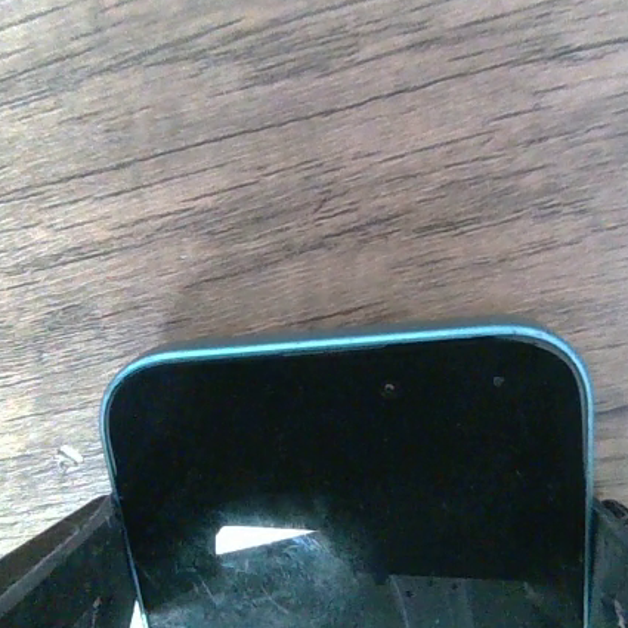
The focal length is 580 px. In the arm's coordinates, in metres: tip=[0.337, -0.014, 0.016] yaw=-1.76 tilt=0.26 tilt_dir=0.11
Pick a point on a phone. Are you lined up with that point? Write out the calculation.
Phone: pixel (349, 504)
Going straight down, the gripper lands at: (358, 534)
Offset right in the image ≈ -0.001 m
Offset up in the image ≈ 0.010 m
Image right, in the arm's axes = (cos(yaw), sin(yaw)) = (cos(-1.76), sin(-1.76)) = (-0.188, -0.982)
Image up, in the arm's axes = (-sin(yaw), cos(yaw)) = (0.982, -0.188)
Move = offset right × image right + offset up × image up = -0.001 × (-0.188, -0.982) + 0.010 × (0.982, -0.188) = (0.010, -0.001) m
Target = tip + move = (0.337, -0.014) + (0.010, -0.001) = (0.347, -0.015) m
Distance to move = √(0.010² + (-0.001)²) = 0.010 m
Lined up (within 0.02 m)? 0.010 < 0.02, so yes
